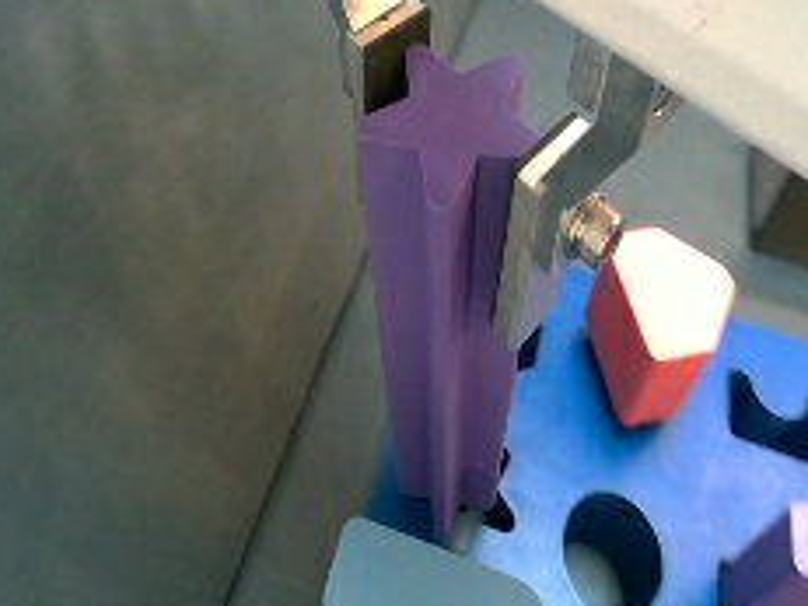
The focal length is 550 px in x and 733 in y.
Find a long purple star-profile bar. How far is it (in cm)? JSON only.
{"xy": [438, 166], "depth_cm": 11.6}
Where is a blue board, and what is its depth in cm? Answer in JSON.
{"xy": [704, 492], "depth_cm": 25.0}
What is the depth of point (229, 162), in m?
0.298
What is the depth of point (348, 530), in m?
0.135
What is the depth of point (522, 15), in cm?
50.3
